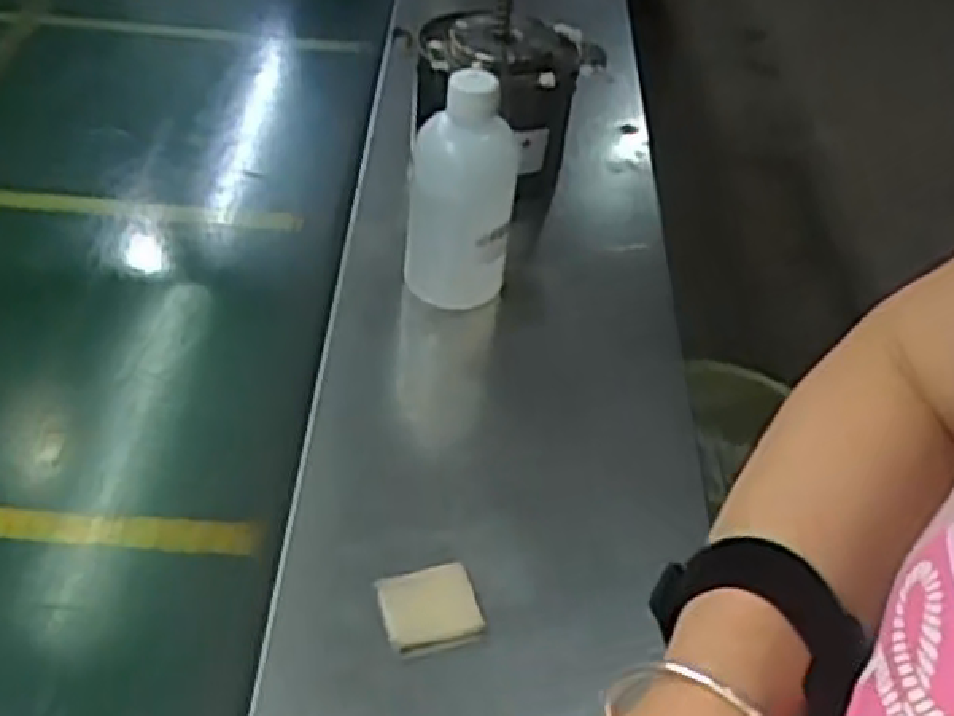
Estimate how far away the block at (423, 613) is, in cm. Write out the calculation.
Endpoints: (382, 620), (476, 597)
Real size ≈ 5.7 cm
Apparent size = √((476 − 382)² + (620 − 597)²) = 97 px
Focal length ≈ 1140 px
Distance = focal length × real size ÷ apparent size = 1140 × 5.7 ÷ 97 = 67.0 cm
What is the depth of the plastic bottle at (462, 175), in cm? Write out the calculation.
Endpoints: (476, 68), (447, 309)
Real size ≈ 18.8 cm
Apparent size = √((476 − 447)² + (309 − 68)²) = 243 px
Distance = focal length × real size ÷ apparent size = 1140 × 18.8 ÷ 243 = 88.2 cm
